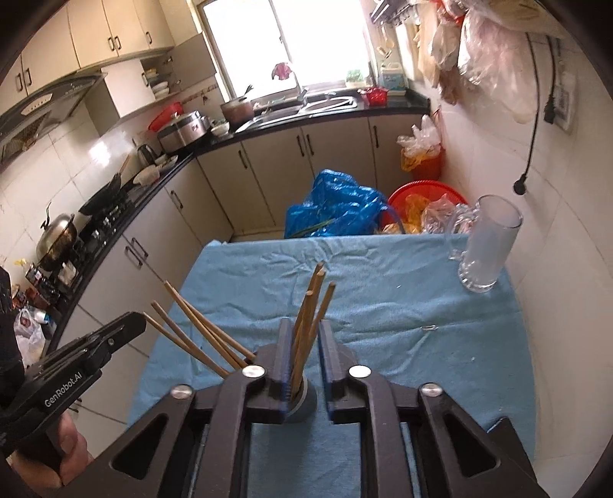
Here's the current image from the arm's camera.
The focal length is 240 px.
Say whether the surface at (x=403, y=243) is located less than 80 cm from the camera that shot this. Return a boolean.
True
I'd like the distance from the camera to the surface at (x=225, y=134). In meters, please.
1.344 m.
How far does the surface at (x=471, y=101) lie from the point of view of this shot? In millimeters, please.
467 mm.
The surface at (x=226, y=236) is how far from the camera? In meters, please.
1.723 m.
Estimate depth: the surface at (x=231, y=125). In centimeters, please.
142.3 cm.
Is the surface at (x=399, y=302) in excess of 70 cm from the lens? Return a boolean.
False
